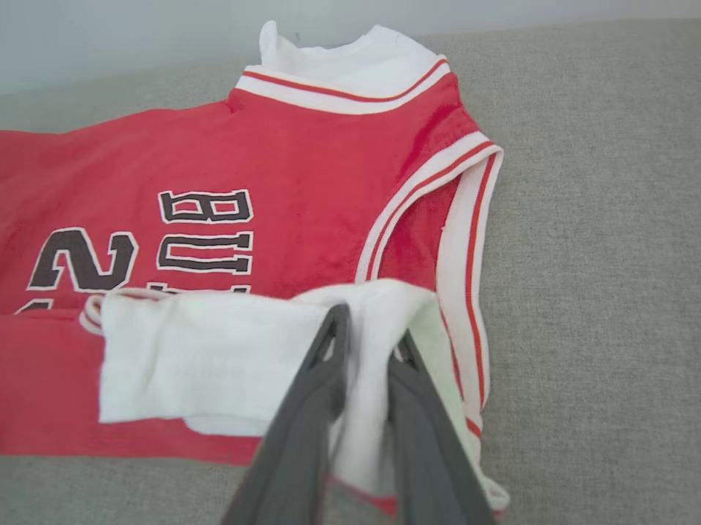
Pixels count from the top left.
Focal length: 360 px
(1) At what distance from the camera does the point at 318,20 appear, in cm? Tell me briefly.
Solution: The distance between the lens and the point at 318,20 is 46.1 cm.
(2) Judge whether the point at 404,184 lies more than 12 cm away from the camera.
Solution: Yep
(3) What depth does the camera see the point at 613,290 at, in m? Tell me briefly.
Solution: The range from the camera to the point at 613,290 is 0.166 m.
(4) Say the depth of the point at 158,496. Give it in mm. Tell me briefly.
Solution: The point at 158,496 has a depth from the camera of 169 mm.
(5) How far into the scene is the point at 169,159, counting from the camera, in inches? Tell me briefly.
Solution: Seen from the camera, the point at 169,159 lies at a depth of 9.7 in.
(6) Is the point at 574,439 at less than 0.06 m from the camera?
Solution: Nope
